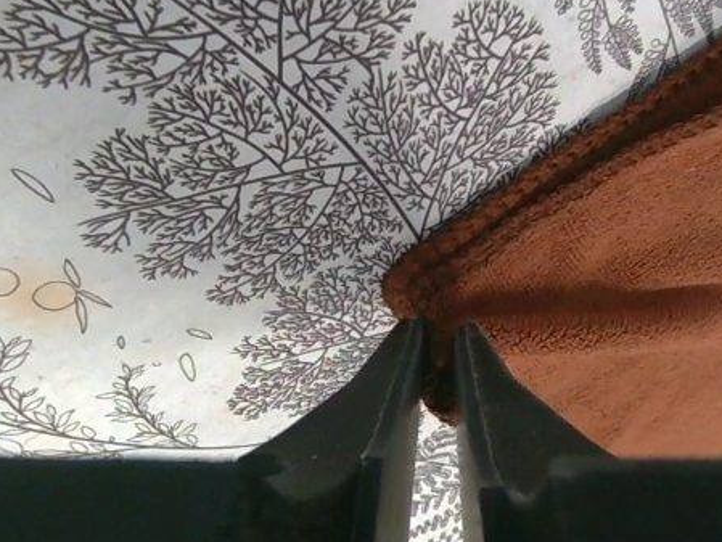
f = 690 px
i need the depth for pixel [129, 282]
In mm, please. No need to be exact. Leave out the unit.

128

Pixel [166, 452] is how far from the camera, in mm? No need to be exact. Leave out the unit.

165

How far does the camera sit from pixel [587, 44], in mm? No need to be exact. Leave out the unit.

127

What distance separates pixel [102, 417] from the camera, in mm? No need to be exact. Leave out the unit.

149

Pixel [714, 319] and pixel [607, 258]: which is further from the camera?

pixel [714, 319]

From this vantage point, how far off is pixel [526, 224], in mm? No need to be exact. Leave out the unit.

149

